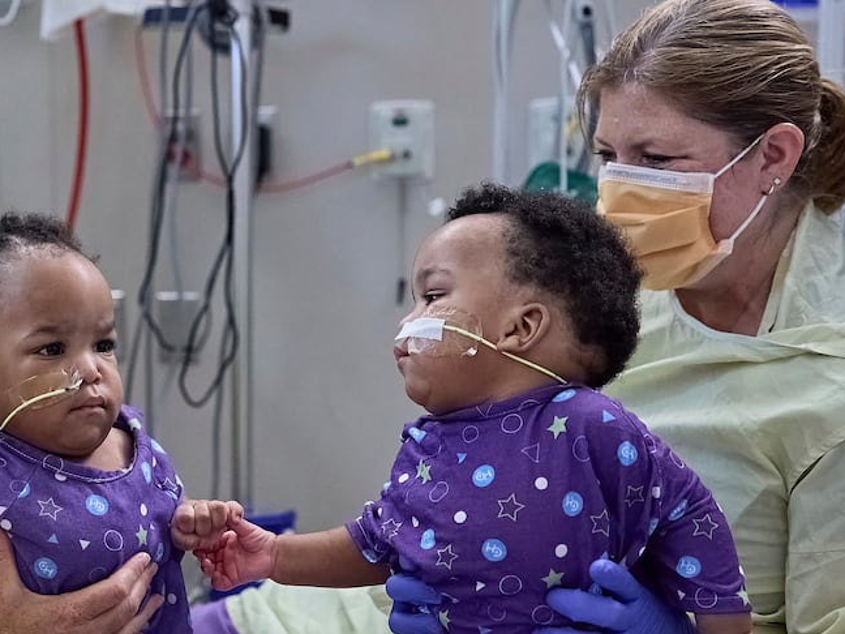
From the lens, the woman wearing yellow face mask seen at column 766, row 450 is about 1.78 metres away.
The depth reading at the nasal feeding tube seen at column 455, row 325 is 1.66 metres.
